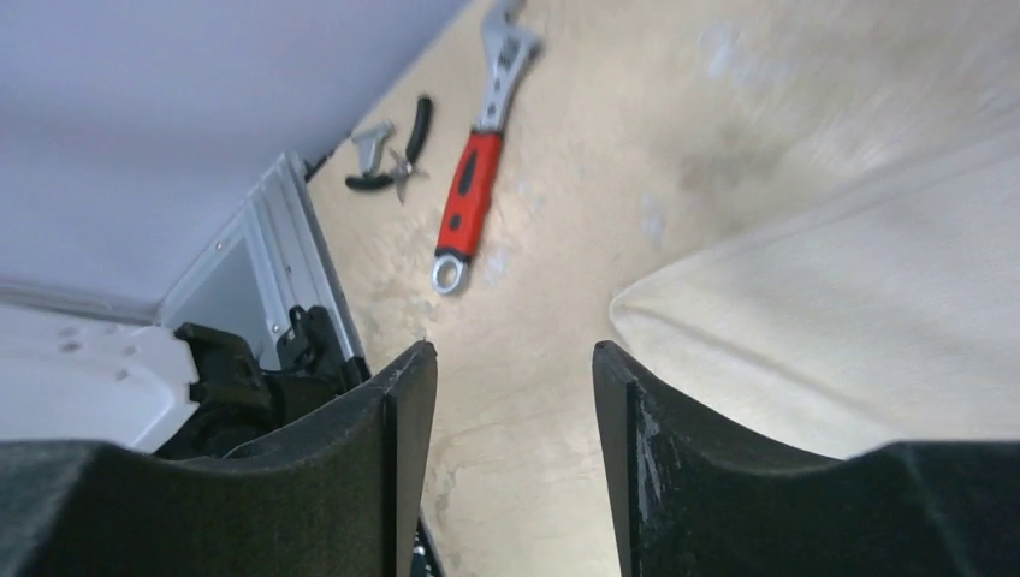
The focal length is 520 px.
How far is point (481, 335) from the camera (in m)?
0.394
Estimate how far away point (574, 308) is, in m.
0.357
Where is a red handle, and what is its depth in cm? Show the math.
Position in the image: (469, 198)
Edges: (455, 256), (485, 133)
Apparent size = √((485 − 455)² + (256 − 133)²) = 127 px
Real size ≈ 10.0 cm
Distance = focal length × real size / apparent size = 520 × 10.0 / 127 = 40.9 cm
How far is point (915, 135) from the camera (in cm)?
27.0
